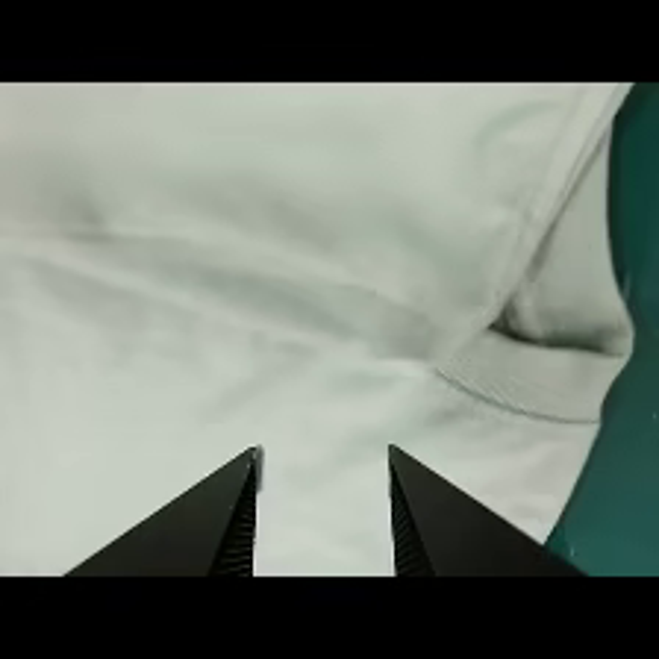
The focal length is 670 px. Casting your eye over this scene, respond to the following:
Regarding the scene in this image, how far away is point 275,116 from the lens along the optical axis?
0.23 meters

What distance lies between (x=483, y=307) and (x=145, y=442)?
151 millimetres

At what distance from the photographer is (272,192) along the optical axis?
0.24 m

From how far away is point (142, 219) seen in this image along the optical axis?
0.25m

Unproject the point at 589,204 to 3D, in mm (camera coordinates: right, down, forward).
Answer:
(97, -52, 215)

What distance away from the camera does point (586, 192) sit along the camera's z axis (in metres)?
0.21

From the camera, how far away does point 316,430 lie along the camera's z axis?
0.27m

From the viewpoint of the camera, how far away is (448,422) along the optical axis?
0.25 meters

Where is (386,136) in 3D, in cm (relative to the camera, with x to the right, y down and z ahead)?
(3.3, -7.6, 22.3)

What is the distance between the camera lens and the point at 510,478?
0.26 meters

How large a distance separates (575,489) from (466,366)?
2.50 inches

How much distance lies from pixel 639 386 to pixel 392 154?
0.12 m

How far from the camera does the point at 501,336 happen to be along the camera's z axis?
0.781ft

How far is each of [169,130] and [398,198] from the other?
3.33 inches

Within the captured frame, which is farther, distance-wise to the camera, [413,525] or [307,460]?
[307,460]

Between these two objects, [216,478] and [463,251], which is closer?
[216,478]

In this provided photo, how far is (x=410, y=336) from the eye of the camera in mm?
246

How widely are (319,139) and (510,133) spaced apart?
0.06 meters

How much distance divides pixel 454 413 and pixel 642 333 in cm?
6.8

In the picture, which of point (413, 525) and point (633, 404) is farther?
point (633, 404)

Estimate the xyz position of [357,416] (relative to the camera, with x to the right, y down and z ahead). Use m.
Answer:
(0.028, 0.019, 0.262)
